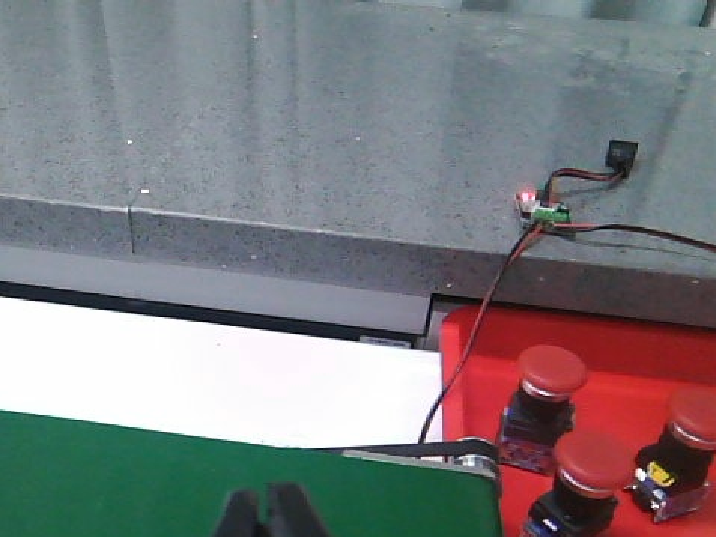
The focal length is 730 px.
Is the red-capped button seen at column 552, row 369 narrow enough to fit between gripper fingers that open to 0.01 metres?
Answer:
no
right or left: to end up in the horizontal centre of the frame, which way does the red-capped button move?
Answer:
left
